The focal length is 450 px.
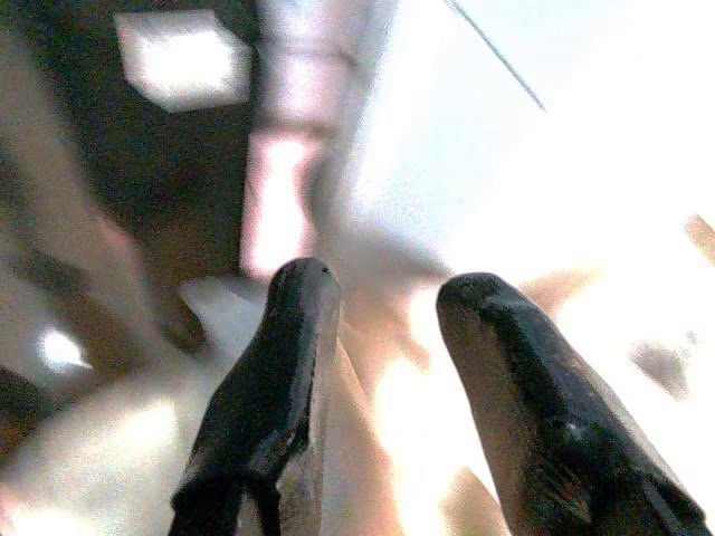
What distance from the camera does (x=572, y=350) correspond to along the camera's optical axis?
69 mm

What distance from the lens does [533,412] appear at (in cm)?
6.2

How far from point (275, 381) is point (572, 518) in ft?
0.142

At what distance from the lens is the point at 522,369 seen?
6.6 cm

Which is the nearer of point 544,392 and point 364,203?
point 544,392

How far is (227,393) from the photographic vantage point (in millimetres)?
64

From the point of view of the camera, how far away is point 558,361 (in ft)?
0.212

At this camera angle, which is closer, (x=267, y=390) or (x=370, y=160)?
(x=267, y=390)

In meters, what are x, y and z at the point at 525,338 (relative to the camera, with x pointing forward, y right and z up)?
(0.069, 0.026, -0.012)

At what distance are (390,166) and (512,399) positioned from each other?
0.228 metres

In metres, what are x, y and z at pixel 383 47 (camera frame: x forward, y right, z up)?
(0.255, 0.016, 0.121)

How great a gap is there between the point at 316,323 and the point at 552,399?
0.037 m

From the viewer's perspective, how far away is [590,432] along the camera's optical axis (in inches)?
2.25

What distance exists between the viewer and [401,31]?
24.3 cm

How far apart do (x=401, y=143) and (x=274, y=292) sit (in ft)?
0.667

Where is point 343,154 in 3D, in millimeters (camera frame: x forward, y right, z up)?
(306, -8, 72)

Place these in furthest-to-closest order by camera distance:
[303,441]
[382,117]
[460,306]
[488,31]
[382,117], [488,31], [460,306], [303,441]

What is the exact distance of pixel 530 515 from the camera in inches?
2.53

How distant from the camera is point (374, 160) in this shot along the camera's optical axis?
11.37 inches

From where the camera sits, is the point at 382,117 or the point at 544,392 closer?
the point at 544,392

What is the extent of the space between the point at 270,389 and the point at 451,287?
0.051 meters

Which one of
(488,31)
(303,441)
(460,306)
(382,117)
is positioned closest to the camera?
(303,441)

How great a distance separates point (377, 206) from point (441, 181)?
0.057 meters
